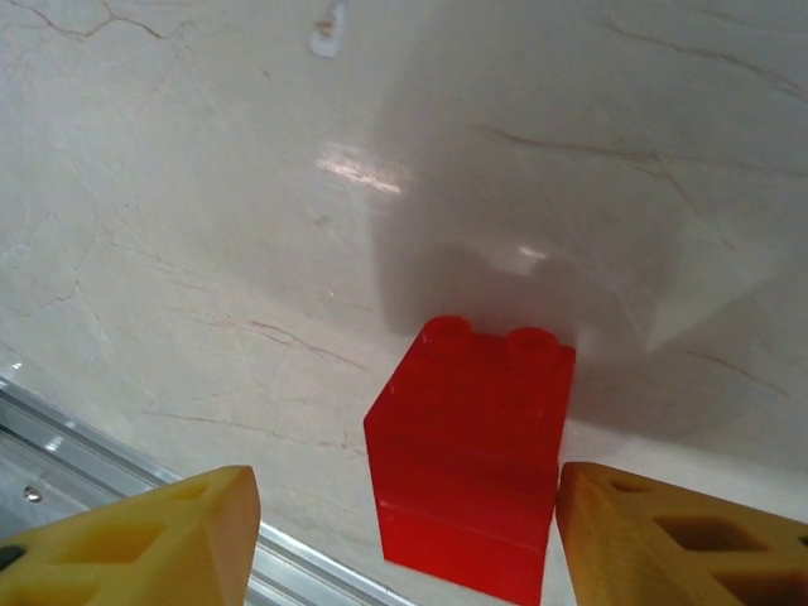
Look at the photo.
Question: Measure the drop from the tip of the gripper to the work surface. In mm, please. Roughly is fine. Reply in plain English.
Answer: I'd estimate 28 mm.

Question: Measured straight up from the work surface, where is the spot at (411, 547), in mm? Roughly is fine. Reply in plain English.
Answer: It's 30 mm up.

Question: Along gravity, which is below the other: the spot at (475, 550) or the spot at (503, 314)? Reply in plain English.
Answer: The spot at (503, 314) is lower.

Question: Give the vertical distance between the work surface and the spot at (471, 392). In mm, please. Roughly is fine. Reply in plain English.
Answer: It's 19 mm up.

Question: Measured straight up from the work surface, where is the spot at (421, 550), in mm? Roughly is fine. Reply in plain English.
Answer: Its height is 30 mm.

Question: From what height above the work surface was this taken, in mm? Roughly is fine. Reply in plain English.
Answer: It's 84 mm up.

